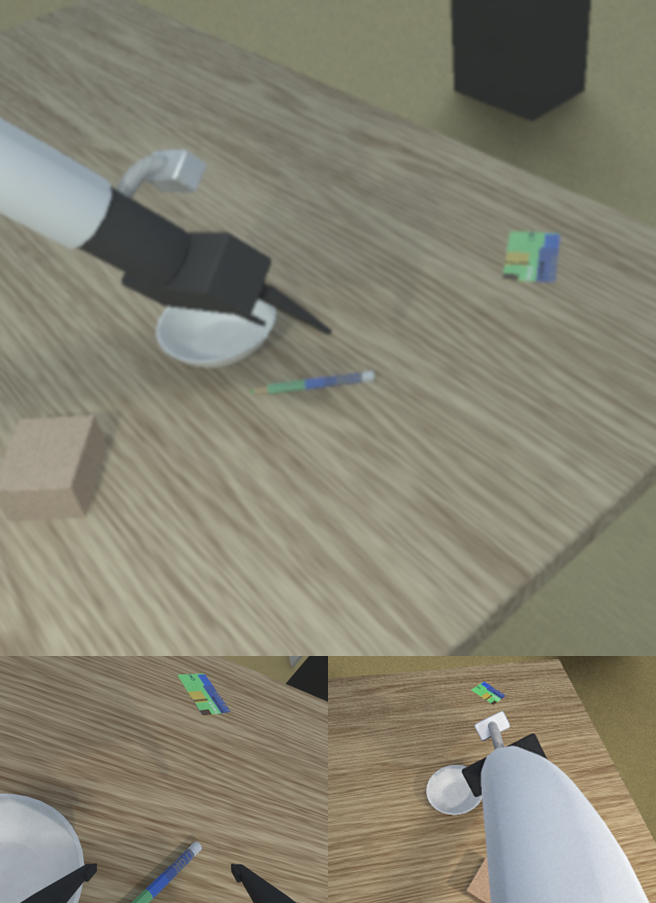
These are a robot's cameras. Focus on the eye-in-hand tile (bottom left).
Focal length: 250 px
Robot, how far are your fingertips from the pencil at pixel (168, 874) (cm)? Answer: The gap is 6.3cm.
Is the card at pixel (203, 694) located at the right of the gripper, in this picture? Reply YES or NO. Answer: YES.
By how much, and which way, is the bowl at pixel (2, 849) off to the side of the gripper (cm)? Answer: It comes to 12.7cm to the left.
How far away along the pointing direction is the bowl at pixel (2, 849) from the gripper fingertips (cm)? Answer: The bowl at pixel (2, 849) is 2.8cm ahead.
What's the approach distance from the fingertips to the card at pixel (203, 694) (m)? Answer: Still 0.224m.
